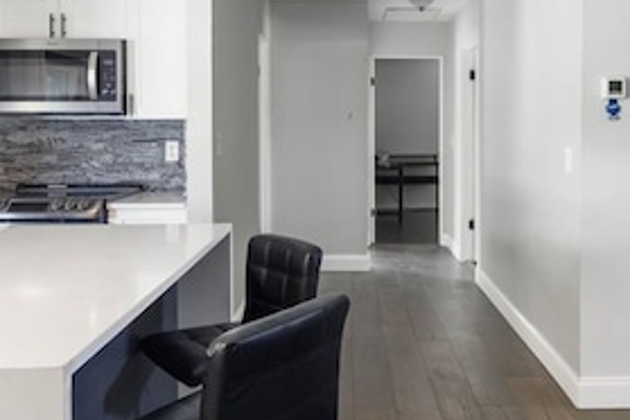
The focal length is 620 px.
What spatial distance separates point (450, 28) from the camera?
6110 mm

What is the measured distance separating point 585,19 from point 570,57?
21 cm

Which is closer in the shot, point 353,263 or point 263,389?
point 263,389

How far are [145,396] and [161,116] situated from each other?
1.79 m

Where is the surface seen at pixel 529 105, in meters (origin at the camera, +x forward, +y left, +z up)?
(3.45, -1.25, 0.62)

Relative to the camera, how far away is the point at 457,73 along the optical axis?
5.87m

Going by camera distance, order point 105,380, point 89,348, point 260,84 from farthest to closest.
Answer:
point 260,84 → point 105,380 → point 89,348

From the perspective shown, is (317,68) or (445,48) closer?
(317,68)

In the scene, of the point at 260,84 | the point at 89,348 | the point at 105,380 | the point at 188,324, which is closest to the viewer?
the point at 89,348

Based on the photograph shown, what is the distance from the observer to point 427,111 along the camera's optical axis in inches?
363

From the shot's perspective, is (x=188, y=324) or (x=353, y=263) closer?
(x=188, y=324)

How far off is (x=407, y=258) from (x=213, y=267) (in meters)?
3.73

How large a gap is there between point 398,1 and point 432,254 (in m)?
2.48

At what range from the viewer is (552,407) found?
2.87 m

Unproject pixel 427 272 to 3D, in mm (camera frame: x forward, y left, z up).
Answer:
(5394, -998, -512)

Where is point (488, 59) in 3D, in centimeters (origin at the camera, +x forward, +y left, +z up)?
(446, -132, 114)

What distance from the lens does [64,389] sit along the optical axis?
106 centimetres

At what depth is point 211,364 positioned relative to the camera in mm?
1169

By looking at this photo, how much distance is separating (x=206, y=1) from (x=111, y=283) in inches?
75.4

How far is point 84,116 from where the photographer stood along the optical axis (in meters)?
3.47

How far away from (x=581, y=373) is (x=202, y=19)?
248 centimetres

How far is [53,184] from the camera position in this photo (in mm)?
3794

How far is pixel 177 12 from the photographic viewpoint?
3.44 m
